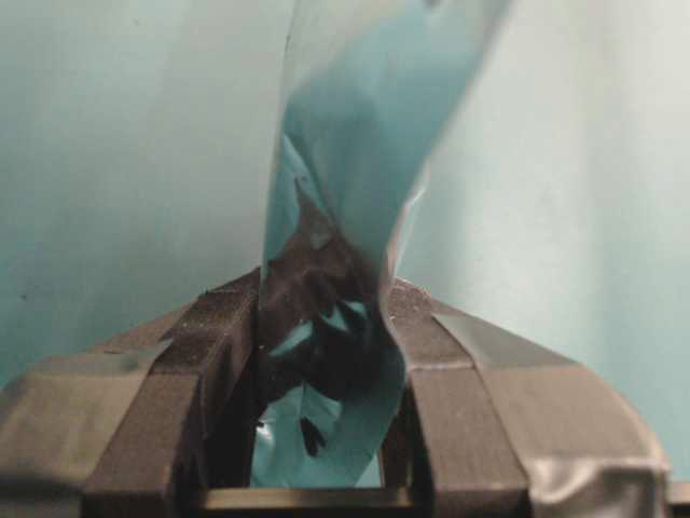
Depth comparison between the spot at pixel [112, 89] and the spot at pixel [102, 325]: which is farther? The spot at pixel [112, 89].
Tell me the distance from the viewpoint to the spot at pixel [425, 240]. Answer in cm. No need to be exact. 18 cm.
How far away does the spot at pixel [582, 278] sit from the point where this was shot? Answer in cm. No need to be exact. 18 cm.
